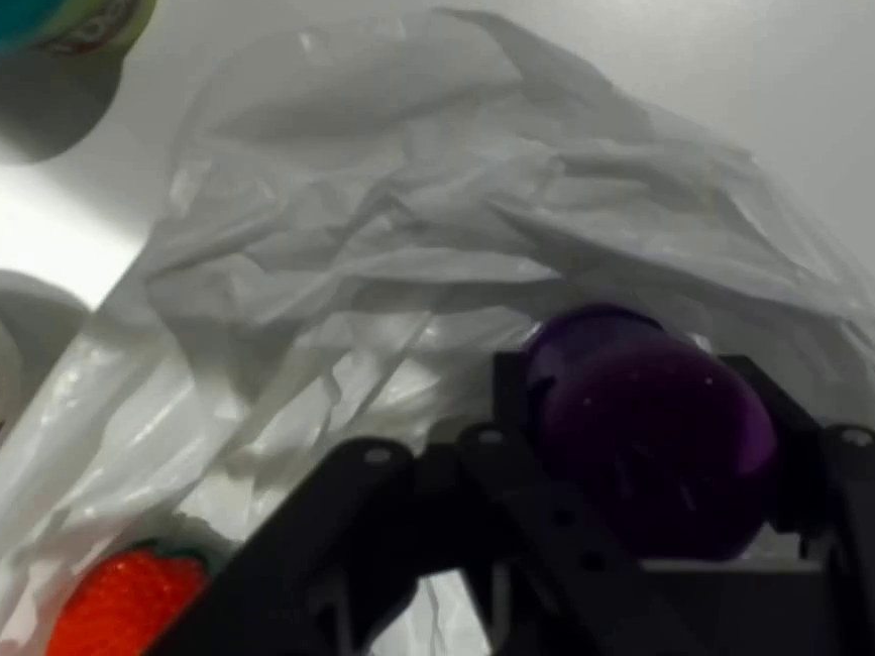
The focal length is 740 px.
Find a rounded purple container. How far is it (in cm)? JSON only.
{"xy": [654, 434], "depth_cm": 13.1}
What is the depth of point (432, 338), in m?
0.18
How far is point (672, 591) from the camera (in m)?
0.09
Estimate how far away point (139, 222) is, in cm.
18.1
